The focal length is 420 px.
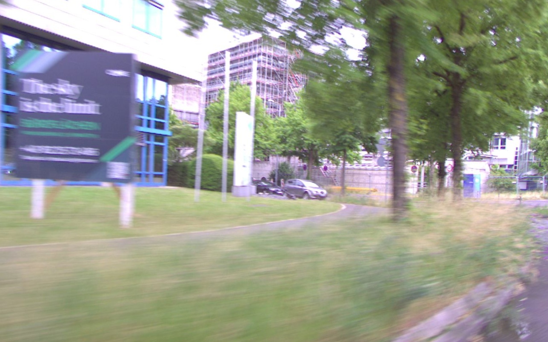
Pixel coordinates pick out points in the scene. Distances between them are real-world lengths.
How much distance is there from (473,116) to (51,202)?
44.7ft

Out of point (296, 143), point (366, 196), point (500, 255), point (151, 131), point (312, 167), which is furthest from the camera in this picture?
point (312, 167)

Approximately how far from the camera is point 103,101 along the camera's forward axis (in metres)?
10.1

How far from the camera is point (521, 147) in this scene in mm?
65930

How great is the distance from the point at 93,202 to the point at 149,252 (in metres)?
9.81

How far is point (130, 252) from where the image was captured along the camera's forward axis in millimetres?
4738

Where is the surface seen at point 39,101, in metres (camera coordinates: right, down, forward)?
(-5.61, -1.59, 10.20)

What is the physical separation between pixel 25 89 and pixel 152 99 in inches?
613

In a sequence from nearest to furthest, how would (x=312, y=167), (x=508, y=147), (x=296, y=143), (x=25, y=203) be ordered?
(x=25, y=203) < (x=296, y=143) < (x=312, y=167) < (x=508, y=147)

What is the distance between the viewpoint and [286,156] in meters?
57.2

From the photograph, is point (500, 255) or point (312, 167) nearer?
point (500, 255)

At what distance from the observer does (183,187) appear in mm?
26145

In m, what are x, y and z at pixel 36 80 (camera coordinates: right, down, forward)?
(-5.67, -2.08, 10.19)

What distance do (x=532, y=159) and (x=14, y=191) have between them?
68.1 metres

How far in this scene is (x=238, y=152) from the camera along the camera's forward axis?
23751mm

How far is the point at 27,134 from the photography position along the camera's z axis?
10.2 m

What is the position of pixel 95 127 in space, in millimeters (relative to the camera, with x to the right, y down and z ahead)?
(-4230, -998, 10099)

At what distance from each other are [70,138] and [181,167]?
20350 mm

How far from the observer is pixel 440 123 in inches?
587

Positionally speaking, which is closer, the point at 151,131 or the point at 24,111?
the point at 24,111

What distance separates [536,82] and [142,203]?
1453 cm

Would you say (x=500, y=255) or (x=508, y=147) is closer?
(x=500, y=255)

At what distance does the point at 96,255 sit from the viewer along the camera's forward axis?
14.7 feet
